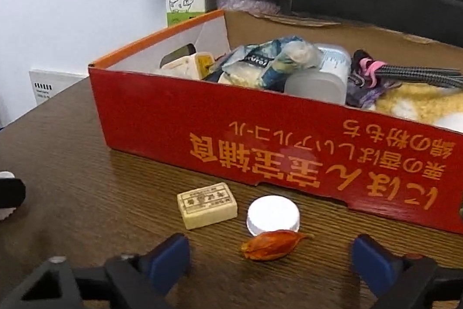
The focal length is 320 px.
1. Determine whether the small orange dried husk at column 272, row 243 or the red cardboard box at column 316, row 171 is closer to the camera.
The small orange dried husk
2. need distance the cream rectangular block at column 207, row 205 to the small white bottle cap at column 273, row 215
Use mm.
37mm
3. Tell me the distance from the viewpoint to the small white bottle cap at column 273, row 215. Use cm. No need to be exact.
18cm
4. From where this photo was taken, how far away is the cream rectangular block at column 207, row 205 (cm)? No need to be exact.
18cm
